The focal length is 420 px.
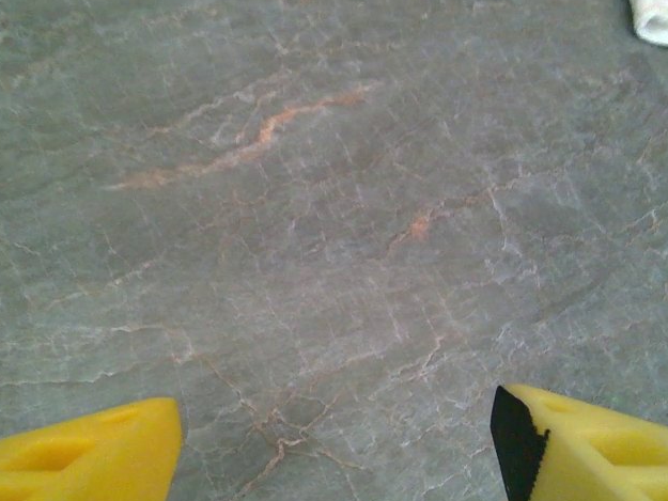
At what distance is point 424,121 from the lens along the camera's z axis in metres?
0.294

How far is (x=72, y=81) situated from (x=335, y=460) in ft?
0.849

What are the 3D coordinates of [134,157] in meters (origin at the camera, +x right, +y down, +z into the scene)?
(-0.114, -0.053, 0.237)

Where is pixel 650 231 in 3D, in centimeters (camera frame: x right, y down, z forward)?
(23.7, -1.4, 31.4)

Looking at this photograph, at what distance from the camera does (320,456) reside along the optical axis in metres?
0.212

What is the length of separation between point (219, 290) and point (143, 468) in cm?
14.9

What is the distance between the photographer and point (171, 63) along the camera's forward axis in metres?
0.261

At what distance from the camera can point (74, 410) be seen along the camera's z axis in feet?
0.636

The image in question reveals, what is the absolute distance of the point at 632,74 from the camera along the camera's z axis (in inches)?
14.33

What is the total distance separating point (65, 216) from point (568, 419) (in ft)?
0.783

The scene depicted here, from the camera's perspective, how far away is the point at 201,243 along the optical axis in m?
0.232

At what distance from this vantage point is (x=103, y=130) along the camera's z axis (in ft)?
0.779

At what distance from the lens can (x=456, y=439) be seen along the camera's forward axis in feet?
0.760

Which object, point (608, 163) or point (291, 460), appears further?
point (608, 163)

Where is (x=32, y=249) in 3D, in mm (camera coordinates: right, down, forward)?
(-154, -1, 210)

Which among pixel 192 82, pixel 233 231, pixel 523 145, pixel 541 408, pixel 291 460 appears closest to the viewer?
pixel 541 408

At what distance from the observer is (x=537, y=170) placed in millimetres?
306

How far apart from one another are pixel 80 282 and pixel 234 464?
120mm

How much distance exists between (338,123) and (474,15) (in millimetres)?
166

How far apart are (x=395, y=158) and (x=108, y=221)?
0.177 metres

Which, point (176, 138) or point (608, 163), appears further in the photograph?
point (608, 163)

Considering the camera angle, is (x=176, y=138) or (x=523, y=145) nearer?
(x=176, y=138)

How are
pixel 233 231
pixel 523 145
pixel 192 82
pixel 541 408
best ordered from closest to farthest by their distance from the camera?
pixel 541 408 < pixel 233 231 < pixel 192 82 < pixel 523 145
